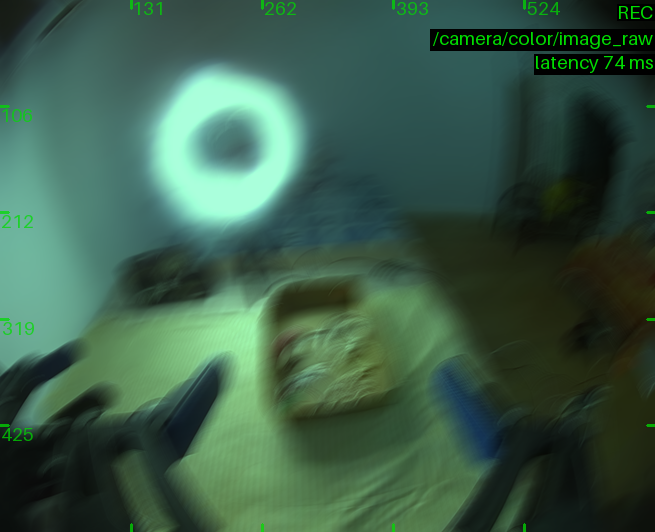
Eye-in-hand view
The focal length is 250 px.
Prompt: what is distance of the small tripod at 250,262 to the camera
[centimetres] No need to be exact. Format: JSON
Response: {"result_cm": 56}

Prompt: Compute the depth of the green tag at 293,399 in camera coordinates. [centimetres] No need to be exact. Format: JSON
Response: {"result_cm": 35}

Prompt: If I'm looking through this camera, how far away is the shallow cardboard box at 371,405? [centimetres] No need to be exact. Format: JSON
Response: {"result_cm": 31}

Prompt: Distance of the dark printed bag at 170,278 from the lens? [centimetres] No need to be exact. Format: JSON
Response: {"result_cm": 53}

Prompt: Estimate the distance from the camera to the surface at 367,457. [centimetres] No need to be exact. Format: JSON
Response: {"result_cm": 27}

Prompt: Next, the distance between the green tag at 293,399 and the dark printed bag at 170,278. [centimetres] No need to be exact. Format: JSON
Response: {"result_cm": 43}

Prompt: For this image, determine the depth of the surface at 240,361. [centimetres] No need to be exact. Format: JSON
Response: {"result_cm": 42}

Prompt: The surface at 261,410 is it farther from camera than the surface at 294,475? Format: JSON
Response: {"result": true}

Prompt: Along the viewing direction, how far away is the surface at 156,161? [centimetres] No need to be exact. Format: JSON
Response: {"result_cm": 82}

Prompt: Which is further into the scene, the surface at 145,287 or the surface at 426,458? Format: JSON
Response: {"result": "surface at 145,287"}

